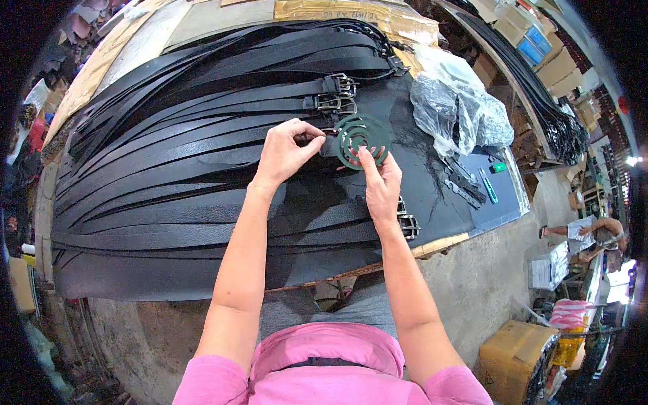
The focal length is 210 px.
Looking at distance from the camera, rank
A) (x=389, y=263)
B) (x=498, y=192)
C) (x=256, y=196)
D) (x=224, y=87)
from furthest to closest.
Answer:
(x=498, y=192) > (x=224, y=87) > (x=389, y=263) > (x=256, y=196)

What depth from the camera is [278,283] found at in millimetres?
337

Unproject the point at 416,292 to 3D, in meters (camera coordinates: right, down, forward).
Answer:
(0.149, 0.143, 0.292)

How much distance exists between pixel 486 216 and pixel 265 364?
0.59 meters

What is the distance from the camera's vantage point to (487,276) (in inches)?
45.09

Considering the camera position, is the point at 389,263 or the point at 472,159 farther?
the point at 472,159

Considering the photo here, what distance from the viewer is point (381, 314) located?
401 millimetres

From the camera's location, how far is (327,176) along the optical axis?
381 millimetres

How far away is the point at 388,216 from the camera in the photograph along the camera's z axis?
0.30 m

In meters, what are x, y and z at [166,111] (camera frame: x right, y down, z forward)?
(-0.368, -0.218, 0.354)

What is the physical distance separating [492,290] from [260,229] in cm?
176.0

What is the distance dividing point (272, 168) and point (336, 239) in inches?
6.36

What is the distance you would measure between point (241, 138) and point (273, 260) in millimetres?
245

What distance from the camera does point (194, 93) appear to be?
0.36 m

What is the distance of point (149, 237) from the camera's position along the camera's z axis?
0.31 metres

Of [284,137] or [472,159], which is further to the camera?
[472,159]

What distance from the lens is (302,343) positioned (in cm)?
29.6

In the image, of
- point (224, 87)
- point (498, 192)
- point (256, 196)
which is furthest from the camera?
point (498, 192)

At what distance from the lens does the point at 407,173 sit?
1.359 ft

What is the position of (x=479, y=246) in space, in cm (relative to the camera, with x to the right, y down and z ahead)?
(114.7, 31.1, 121.2)

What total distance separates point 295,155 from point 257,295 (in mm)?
217

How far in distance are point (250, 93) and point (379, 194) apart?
33.8cm
